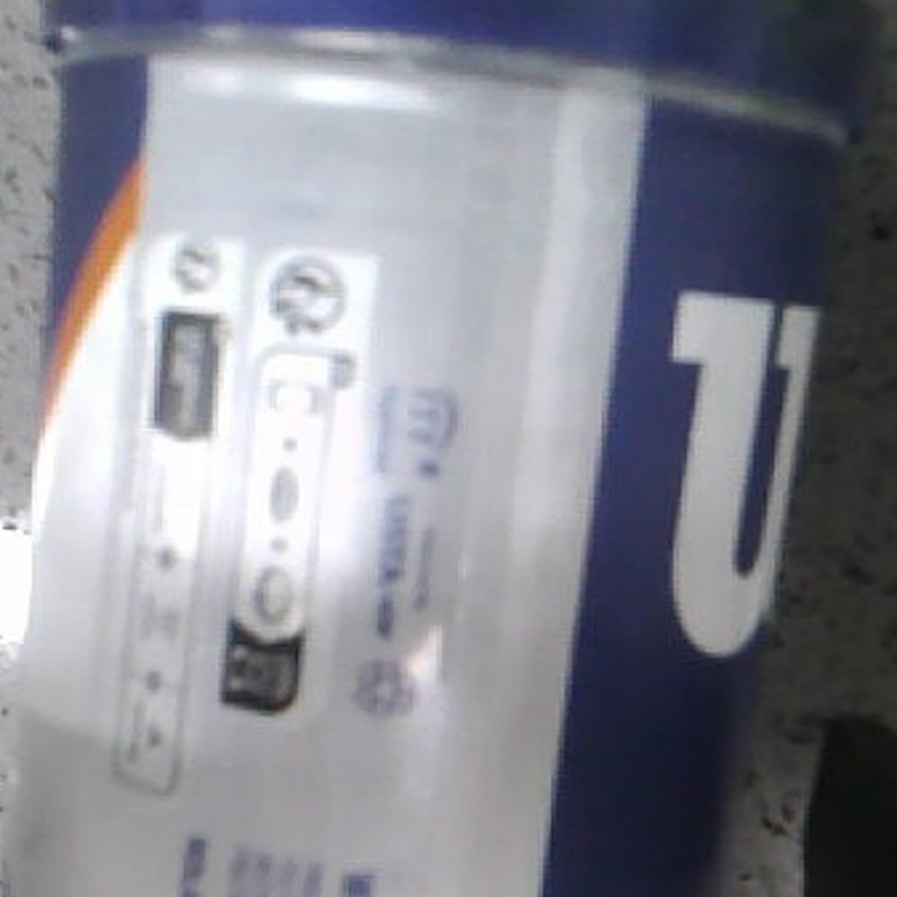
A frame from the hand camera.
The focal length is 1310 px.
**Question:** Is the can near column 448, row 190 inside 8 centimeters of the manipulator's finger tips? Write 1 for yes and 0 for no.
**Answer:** 1

